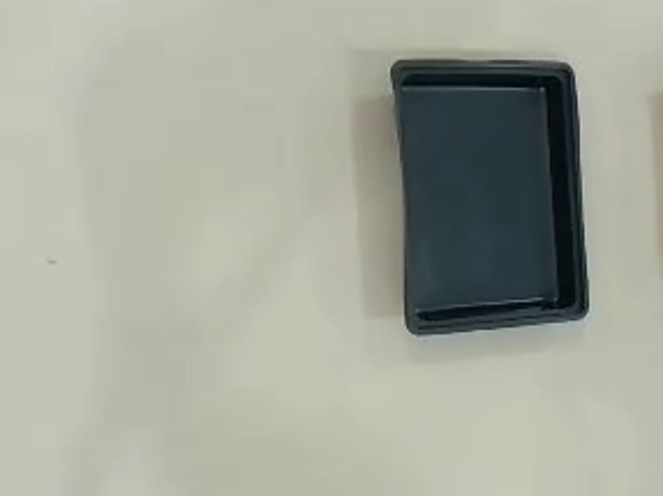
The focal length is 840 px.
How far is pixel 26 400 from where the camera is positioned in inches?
21.57

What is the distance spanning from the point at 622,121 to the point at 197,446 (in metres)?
0.41

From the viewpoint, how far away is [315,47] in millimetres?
582

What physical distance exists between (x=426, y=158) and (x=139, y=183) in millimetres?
203

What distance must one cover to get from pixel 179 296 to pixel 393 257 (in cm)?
15.4

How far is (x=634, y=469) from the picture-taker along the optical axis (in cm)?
62.4

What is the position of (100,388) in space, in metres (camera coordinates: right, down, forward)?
(-0.162, 0.094, 0.556)

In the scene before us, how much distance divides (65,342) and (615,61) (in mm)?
464

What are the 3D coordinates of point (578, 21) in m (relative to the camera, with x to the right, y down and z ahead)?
(0.189, -0.181, 0.617)

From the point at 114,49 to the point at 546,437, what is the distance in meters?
0.43

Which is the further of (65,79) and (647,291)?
(647,291)

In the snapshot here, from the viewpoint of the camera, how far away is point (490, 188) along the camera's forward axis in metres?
0.60

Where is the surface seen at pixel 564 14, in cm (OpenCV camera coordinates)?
(17.7, -18.6, 61.5)

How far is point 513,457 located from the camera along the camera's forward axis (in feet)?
1.99

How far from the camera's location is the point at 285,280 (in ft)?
1.90

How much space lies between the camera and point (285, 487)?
1.893 ft

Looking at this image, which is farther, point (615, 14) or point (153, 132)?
point (615, 14)

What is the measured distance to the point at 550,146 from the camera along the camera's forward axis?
0.60 metres

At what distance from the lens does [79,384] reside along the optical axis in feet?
1.82

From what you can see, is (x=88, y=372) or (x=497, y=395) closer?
(x=88, y=372)

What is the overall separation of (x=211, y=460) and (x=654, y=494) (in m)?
0.36
